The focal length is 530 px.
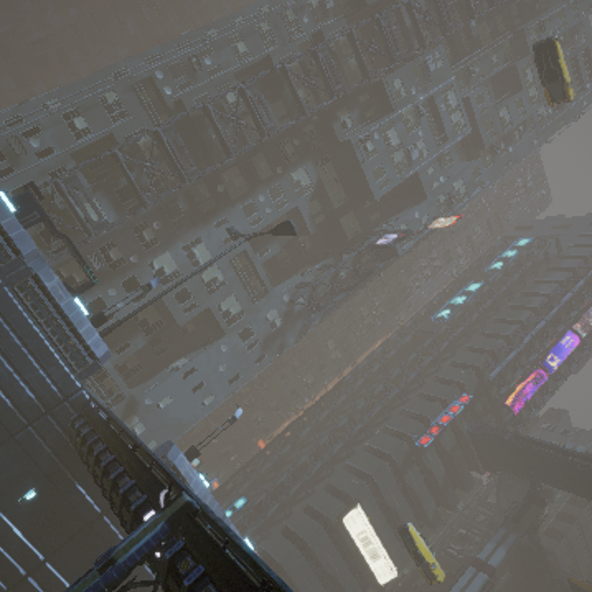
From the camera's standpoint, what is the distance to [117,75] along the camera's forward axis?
4005 centimetres

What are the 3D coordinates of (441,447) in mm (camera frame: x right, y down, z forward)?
(15989, 16855, 57361)

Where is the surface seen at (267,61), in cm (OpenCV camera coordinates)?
(-233, -1935, 4498)

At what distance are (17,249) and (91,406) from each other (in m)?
7.91

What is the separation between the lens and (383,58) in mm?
55161

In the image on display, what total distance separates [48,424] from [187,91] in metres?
28.0

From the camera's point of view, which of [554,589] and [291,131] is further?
[554,589]

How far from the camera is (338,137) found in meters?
48.5

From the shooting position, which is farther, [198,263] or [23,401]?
[198,263]

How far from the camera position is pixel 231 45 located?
145ft

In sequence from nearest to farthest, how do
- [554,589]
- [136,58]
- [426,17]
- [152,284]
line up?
[152,284] < [136,58] < [426,17] < [554,589]

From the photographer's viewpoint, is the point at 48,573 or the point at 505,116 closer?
the point at 48,573

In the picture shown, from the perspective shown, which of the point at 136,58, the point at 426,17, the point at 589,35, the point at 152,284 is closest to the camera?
the point at 152,284

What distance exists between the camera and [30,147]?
3660 centimetres

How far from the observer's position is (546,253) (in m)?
71.4

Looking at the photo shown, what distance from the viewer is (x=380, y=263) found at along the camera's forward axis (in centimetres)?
5124

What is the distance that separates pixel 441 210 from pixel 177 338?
29047 mm

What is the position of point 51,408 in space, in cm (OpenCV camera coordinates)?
(-1160, 540, 2483)

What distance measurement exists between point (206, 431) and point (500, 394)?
39.2 metres

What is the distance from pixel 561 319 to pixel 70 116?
55.8 m

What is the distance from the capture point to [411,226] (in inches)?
2038

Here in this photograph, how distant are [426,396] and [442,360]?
6.12 meters

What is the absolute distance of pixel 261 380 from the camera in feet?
246
